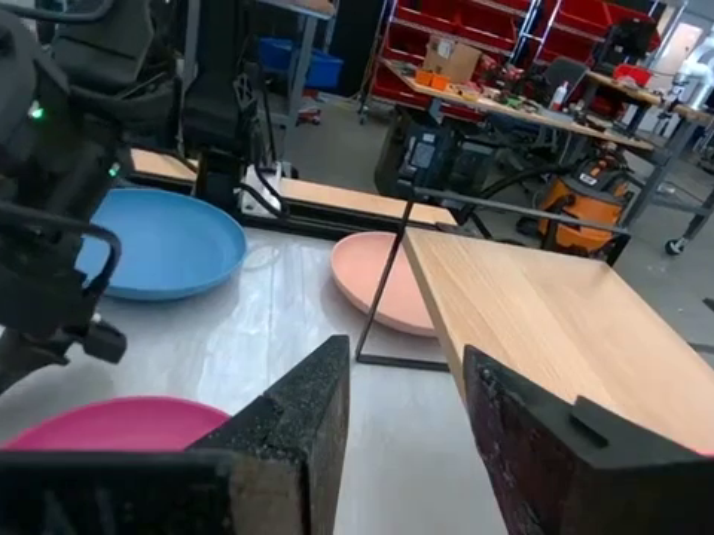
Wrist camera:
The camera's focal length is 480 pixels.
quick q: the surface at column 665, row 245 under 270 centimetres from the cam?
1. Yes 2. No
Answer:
2. No
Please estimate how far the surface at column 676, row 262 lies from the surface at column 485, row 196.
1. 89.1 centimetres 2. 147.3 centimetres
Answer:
2. 147.3 centimetres
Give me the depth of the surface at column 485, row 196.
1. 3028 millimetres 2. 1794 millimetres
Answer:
1. 3028 millimetres
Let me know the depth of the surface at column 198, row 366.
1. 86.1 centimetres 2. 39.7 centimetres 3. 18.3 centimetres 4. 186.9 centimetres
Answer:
2. 39.7 centimetres
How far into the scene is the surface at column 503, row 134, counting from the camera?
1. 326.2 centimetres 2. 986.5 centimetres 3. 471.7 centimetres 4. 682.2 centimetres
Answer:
1. 326.2 centimetres
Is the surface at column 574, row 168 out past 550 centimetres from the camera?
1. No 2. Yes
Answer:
1. No
